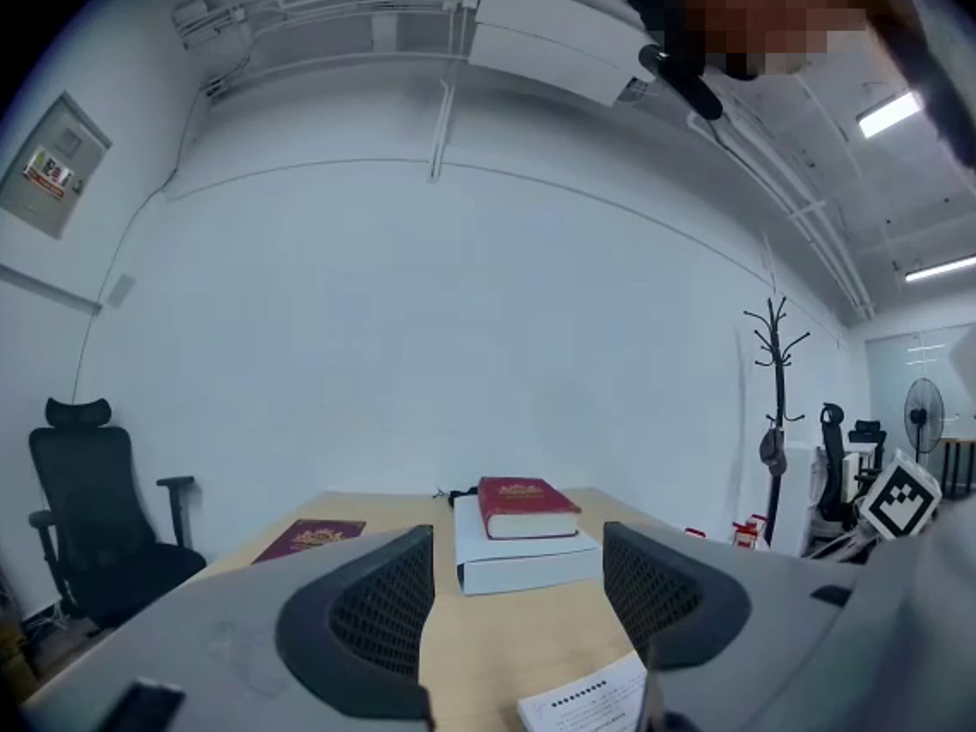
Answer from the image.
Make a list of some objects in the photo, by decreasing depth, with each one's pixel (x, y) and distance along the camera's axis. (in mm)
red hardcover book: [509, 507]; 449 mm
dark red booklet: [303, 534]; 358 mm
white box: [485, 565]; 342 mm

